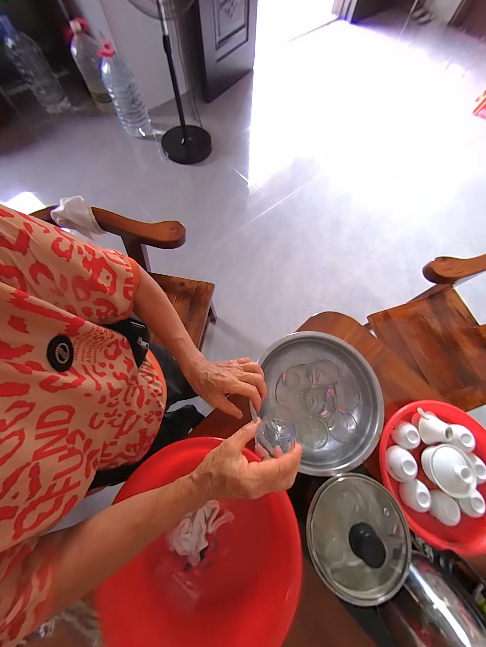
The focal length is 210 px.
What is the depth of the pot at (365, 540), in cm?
34.3
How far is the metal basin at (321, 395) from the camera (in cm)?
44.3
